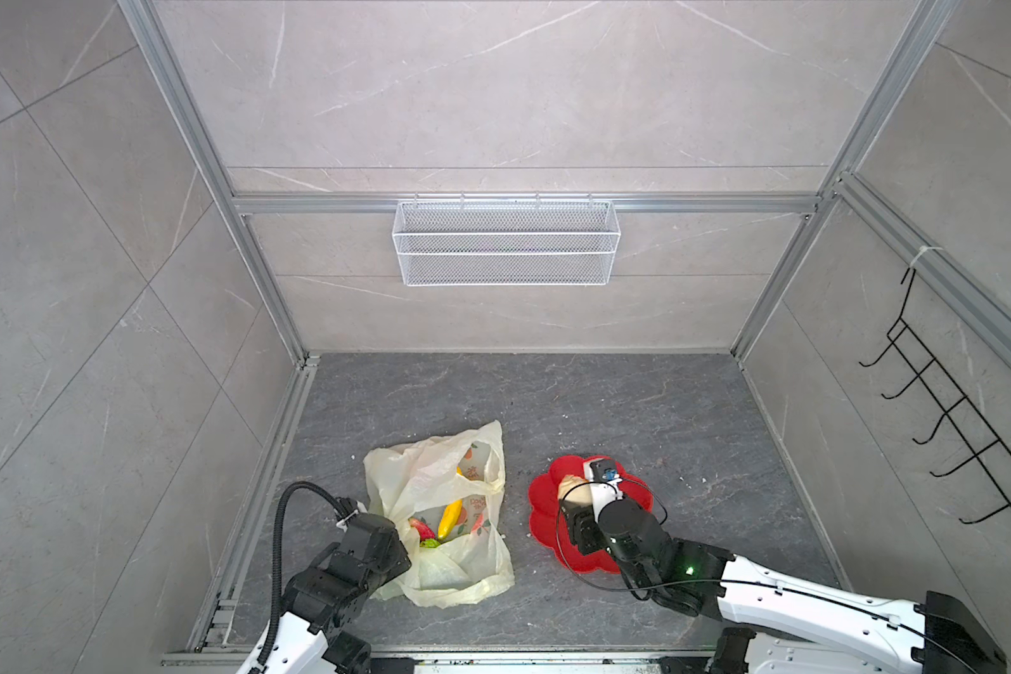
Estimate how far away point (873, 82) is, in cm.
78.3
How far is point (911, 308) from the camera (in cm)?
76.8
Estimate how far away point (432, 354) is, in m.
1.232
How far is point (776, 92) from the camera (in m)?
0.798
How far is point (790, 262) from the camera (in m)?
1.026
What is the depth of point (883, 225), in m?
0.785
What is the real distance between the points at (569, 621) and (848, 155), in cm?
99.4
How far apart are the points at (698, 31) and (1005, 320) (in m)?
0.601
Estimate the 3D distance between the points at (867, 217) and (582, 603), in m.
0.851
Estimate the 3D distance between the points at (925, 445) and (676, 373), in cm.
52.9
